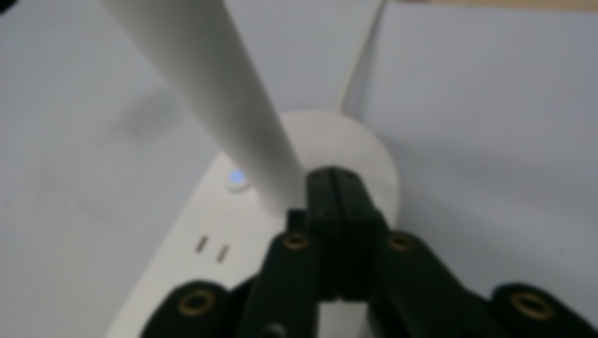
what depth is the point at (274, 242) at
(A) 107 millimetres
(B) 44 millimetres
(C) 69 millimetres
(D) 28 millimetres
C

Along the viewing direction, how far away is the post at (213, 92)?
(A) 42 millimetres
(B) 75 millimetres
B

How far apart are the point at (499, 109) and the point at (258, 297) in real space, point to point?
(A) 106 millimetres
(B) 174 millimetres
B

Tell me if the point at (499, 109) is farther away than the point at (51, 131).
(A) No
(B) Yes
A

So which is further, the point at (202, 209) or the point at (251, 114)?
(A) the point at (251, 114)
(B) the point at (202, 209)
B

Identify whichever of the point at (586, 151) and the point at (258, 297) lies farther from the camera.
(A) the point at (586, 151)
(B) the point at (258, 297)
A

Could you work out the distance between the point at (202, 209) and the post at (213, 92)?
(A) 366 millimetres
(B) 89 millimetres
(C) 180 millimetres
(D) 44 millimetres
B

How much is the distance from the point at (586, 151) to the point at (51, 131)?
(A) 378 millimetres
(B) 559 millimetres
A

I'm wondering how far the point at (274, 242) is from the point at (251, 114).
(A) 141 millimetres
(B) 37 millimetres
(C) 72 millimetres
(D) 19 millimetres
B

